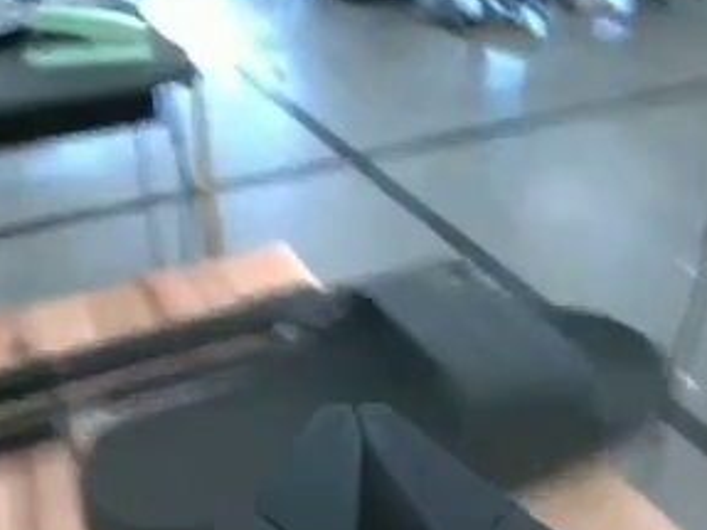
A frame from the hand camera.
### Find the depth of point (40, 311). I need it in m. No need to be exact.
0.7

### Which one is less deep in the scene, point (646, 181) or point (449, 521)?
point (449, 521)

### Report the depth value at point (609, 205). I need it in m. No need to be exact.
2.6

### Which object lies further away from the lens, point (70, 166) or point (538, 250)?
point (70, 166)

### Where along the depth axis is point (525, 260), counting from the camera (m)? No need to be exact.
2.3

